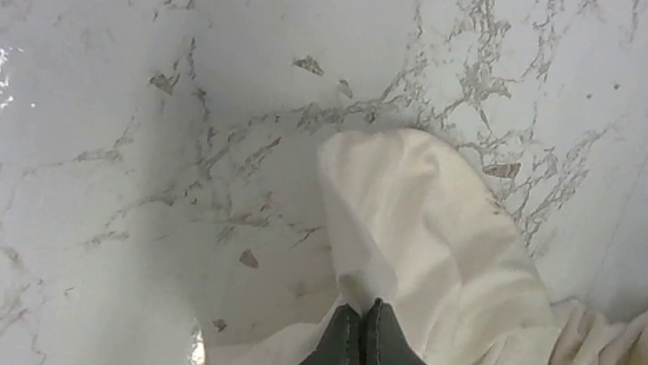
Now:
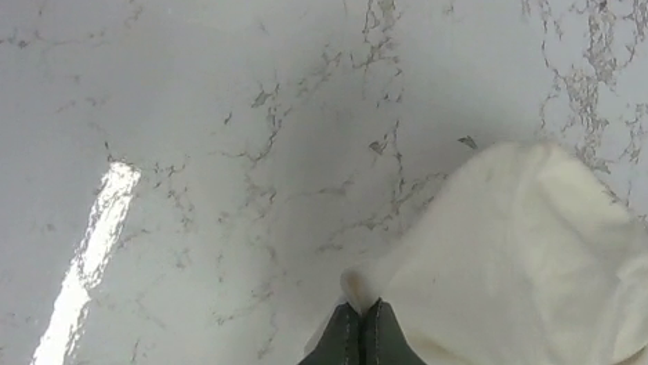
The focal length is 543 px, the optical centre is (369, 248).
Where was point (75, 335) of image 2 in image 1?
out of view
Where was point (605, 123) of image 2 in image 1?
[506, 27]
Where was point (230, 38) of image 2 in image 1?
out of view
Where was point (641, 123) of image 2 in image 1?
[553, 25]
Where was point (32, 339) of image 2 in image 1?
out of view
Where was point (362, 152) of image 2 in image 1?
[141, 93]
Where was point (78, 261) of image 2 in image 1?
out of view
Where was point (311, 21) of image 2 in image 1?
out of view
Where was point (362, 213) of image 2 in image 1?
[155, 184]
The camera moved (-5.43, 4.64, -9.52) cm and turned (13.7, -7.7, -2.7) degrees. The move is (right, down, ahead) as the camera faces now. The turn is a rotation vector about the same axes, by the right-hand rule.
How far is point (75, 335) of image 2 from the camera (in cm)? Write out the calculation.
Match in image 1: out of view, so can't triangulate
Depth ≈ 28.8 cm
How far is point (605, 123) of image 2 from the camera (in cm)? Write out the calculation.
Match in image 1: (506, 27)
Lens distortion: small
Without the rotation = (506, 27) rotated by (-13.7, 7.7, 2.7) degrees = (583, 169)
Shift in y = 169 - 123 = 46 px
Pixels from centre = 169 - 248 = -79 px
Depth = (focal length · move down - pixels from centre · move ahead) / shift = (543 · 4.64 - (-79) · (-9.52)) / 46 = (2519.52 - 752.08) / 46 = 1767.44 / 46 = 38.4 cm
